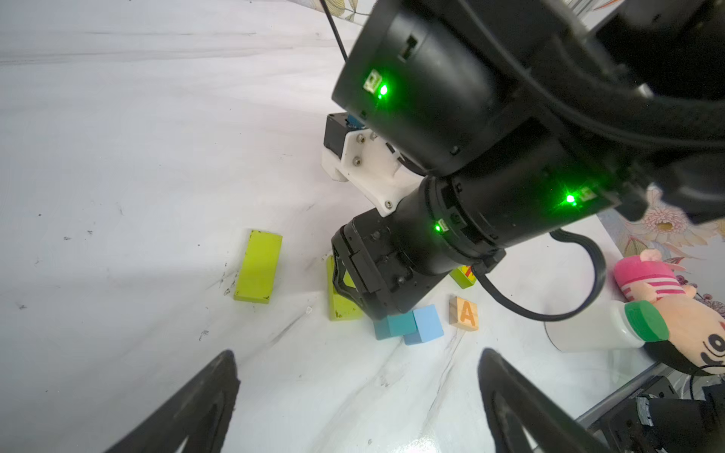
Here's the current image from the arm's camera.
Along where the gripper points, the separation between its tips and the teal cube seen at [394, 326] is 112 millimetres.
The gap from the gripper tips to the white bottle seen at [615, 324] is around 358 millimetres.
Horizontally, the teal cube seen at [394, 326] is offset from the gripper to the right.
